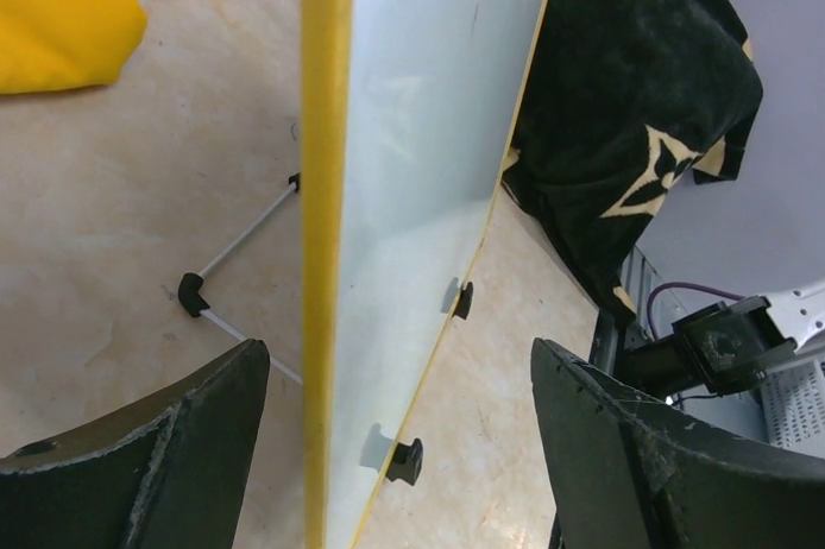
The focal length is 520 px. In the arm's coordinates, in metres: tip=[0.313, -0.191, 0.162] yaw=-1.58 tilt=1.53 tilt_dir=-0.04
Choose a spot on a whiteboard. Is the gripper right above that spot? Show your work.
Whiteboard: at (435, 52)
Where the gripper would land: (374, 368)
Offset right in the image ≈ -0.031 m, ignoring height (the point only appears right of the landing spot because of the viewpoint)
Offset up in the image ≈ 0.046 m
Image right, in the arm's axes = (cos(yaw), sin(yaw)) = (cos(-1.58), sin(-1.58)) = (-0.009, -1.000)
Image up, in the arm's axes = (-sin(yaw), cos(yaw)) = (1.000, -0.009)
Move = offset right · image right + offset up · image up = -0.031 · (-0.009, -1.000) + 0.046 · (1.000, -0.009) = (0.046, 0.031) m
Target = tip + move = (0.313, -0.191) + (0.046, 0.031) = (0.359, -0.160) m
Length of the move = √(0.046² + 0.031²) = 0.055 m
Lined up (within 0.02 m)? 0.055 ≥ 0.02, so no
